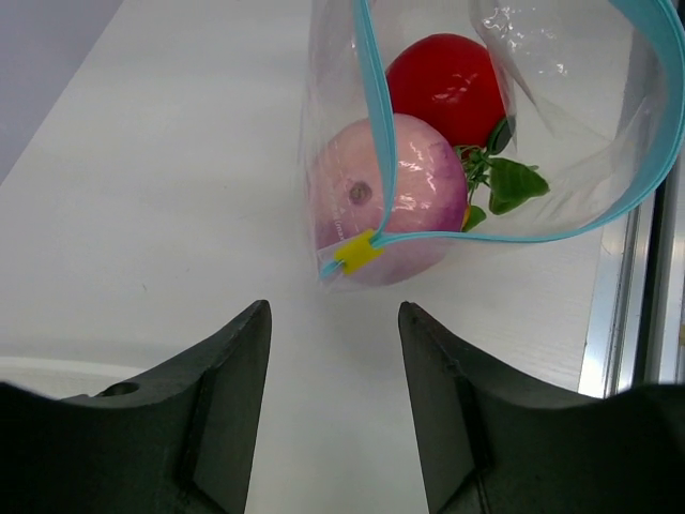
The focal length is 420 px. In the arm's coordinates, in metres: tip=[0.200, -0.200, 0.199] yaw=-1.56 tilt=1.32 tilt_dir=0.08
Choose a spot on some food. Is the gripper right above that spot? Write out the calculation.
Food: at (443, 79)
Where the gripper would land: (409, 391)
Offset right in the image: about 0.048 m
Offset up in the image: about 0.134 m
Image right, in the arm's axes = (cos(yaw), sin(yaw)) = (cos(-1.56), sin(-1.56)) = (0.011, -1.000)
Image up, in the arm's axes = (-sin(yaw), cos(yaw)) = (1.000, 0.011)
Move = offset right * image right + offset up * image up = 0.048 * (0.011, -1.000) + 0.134 * (1.000, 0.011) = (0.135, -0.047) m
Target = tip + move = (0.200, -0.200) + (0.135, -0.047) = (0.335, -0.247) m
Distance to move = sqrt(0.135^2 + (-0.047)^2) = 0.143 m
Lined up (within 0.02 m)? 0.143 >= 0.02, so no
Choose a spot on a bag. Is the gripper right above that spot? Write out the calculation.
Bag: at (484, 122)
Where the gripper would land: (409, 391)
Offset right in the image: about 0.067 m
Offset up in the image: about 0.118 m
Image right, in the arm's axes = (cos(yaw), sin(yaw)) = (cos(-1.56), sin(-1.56)) = (0.011, -1.000)
Image up, in the arm's axes = (-sin(yaw), cos(yaw)) = (1.000, 0.011)
Move = offset right * image right + offset up * image up = 0.067 * (0.011, -1.000) + 0.118 * (1.000, 0.011) = (0.119, -0.066) m
Target = tip + move = (0.200, -0.200) + (0.119, -0.066) = (0.319, -0.266) m
Distance to move = sqrt(0.119^2 + (-0.066)^2) = 0.136 m
Lined up (within 0.02 m)? 0.136 >= 0.02, so no
